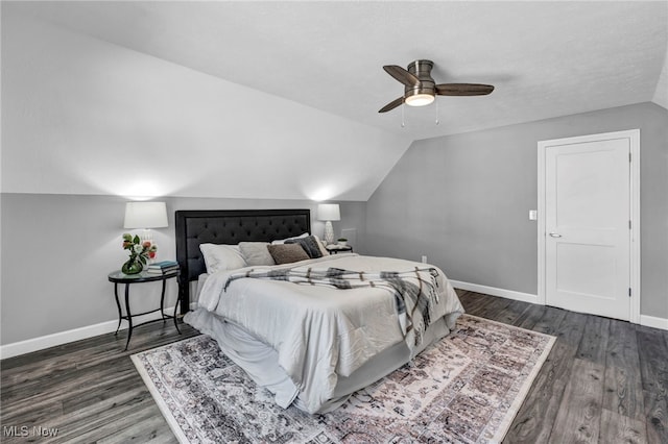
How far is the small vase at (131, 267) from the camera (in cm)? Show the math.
Edges: (121, 266), (144, 266)
Physical span ≈ 21.4 cm
Span in the image = 144 - 121 = 23 px
Focal length ≈ 310 px
Depth = focal length * physical span / span in the image = 310 * 21.4 / 23 = 288.4 cm
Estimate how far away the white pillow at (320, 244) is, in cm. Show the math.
Edges: (313, 234), (327, 256)
Physical span ≈ 33.8 cm
Span in the image = sqrt((327 - 313)^2 + (256 - 234)^2) = 26 px
Depth = focal length * physical span / span in the image = 310 * 33.8 / 26 = 403.0 cm
